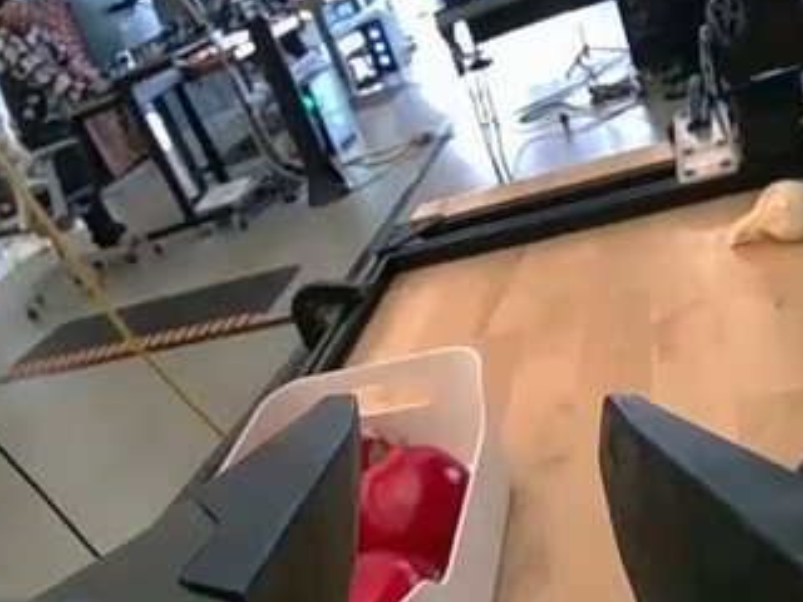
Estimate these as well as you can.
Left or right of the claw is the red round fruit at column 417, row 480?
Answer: Left
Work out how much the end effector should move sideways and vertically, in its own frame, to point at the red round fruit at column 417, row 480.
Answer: 1.0 centimetres to the left, 16.5 centimetres down
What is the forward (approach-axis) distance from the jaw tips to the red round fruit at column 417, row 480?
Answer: 25.1 centimetres
